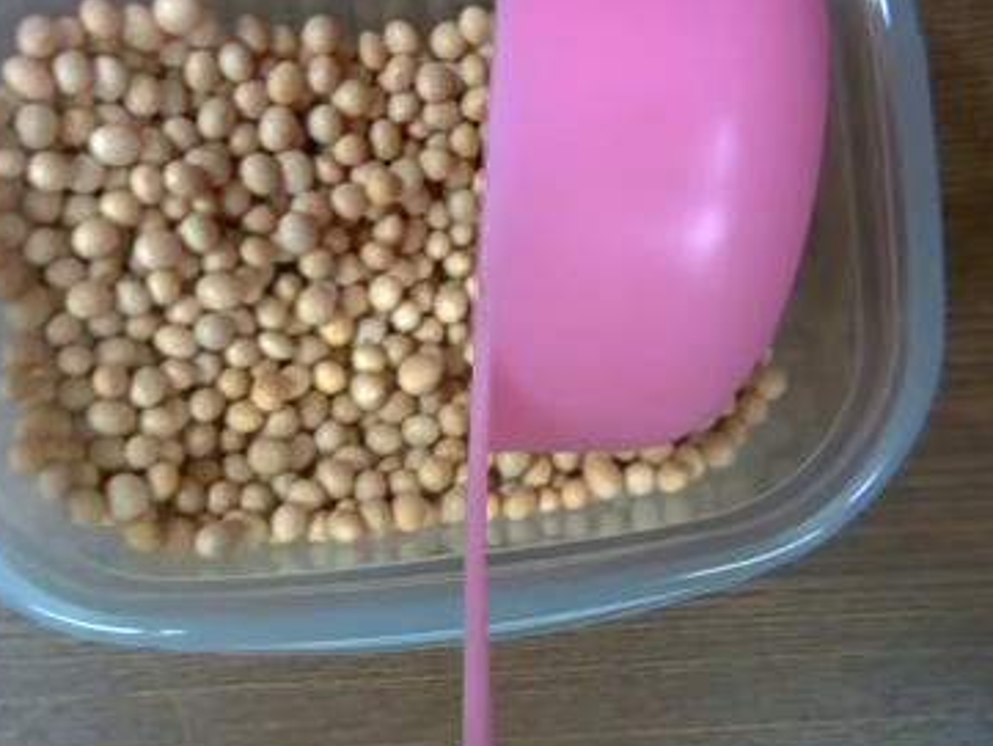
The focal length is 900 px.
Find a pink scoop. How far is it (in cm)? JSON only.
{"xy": [658, 86], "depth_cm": 9.9}
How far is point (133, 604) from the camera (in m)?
0.133
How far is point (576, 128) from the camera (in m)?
0.100
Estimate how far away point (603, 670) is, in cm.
21.0
